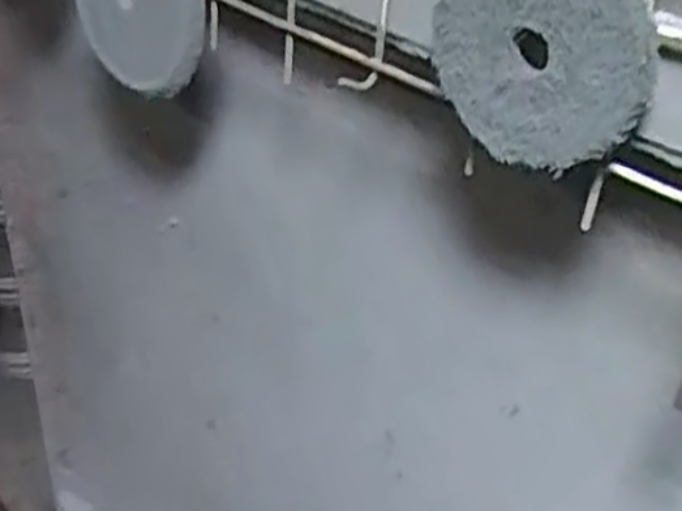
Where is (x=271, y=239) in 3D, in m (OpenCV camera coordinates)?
(-0.043, -0.010, 0.585)

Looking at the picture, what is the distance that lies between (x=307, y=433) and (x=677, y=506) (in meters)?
0.256

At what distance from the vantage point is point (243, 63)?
52.3 centimetres

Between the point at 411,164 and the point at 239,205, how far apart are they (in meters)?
0.154

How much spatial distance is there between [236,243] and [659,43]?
358mm

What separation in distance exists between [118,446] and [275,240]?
0.392 meters

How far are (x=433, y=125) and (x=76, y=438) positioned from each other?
59.6 cm

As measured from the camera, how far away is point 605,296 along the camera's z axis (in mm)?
446

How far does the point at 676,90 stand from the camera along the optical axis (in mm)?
327

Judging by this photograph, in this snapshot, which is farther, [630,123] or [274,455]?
[274,455]

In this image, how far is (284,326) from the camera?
0.615 m

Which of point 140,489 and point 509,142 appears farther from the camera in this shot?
point 140,489

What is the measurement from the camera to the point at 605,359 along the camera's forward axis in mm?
464

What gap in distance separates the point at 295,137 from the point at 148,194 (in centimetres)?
18.8

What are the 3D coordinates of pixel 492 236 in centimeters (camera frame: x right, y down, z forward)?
(7.6, -1.0, 48.5)

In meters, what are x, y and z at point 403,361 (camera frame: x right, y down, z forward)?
(0.037, 0.063, 0.560)

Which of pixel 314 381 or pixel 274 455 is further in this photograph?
pixel 274 455

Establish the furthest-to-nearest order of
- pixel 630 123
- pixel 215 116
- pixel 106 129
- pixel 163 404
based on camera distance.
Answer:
pixel 163 404 → pixel 106 129 → pixel 215 116 → pixel 630 123

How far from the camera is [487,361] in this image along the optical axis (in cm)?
52.0

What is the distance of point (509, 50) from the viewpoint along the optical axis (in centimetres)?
34.4

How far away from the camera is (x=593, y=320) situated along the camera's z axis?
459 millimetres

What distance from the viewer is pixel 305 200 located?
541 millimetres

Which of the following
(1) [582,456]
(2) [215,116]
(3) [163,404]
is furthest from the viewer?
(3) [163,404]
